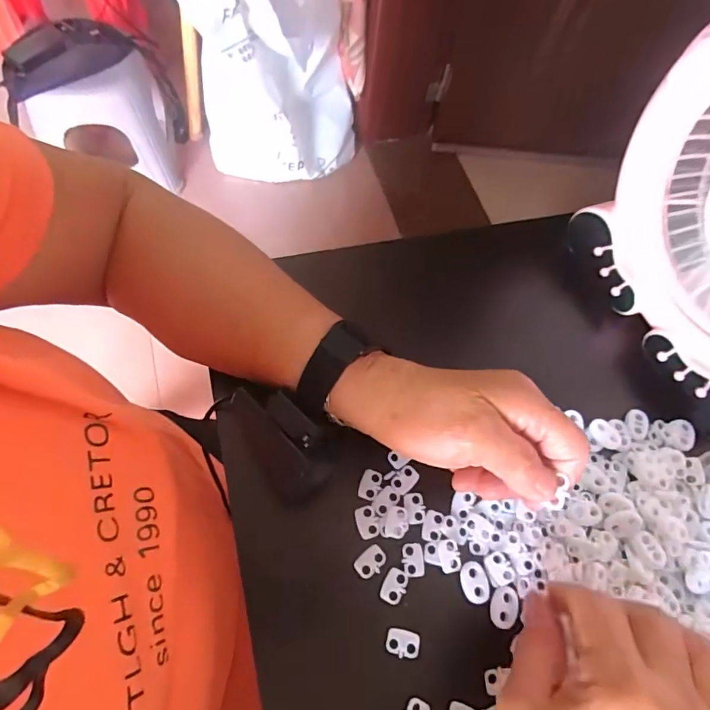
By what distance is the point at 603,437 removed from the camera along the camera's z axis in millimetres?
317

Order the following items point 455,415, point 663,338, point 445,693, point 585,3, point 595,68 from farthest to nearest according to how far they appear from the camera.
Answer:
point 595,68, point 585,3, point 663,338, point 445,693, point 455,415

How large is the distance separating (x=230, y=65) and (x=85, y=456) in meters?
1.126

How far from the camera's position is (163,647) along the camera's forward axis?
22.3cm

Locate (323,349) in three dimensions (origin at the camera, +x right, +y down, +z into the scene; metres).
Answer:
(-0.017, -0.003, 0.250)

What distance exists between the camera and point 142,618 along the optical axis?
21.4 centimetres

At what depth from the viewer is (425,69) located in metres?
1.306

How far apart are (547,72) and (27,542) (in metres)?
1.592

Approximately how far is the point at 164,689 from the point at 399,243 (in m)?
0.321

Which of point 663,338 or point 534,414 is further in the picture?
point 663,338

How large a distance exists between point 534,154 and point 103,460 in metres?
1.621

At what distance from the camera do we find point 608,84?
1.312 m

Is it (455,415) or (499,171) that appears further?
(499,171)

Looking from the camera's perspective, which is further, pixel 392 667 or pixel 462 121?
pixel 462 121

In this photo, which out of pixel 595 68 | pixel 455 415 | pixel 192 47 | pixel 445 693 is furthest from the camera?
pixel 595 68

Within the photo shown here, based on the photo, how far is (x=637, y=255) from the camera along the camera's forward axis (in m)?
0.342

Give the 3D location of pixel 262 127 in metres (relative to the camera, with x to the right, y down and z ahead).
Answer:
(-0.251, -0.614, 1.253)

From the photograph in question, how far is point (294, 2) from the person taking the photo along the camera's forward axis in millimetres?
895

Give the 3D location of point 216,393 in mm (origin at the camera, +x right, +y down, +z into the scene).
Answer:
(-91, 25, 304)

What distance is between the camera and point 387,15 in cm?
111.8

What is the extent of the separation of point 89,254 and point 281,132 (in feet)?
3.576

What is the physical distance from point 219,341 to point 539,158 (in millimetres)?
1539

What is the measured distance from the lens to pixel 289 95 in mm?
1355
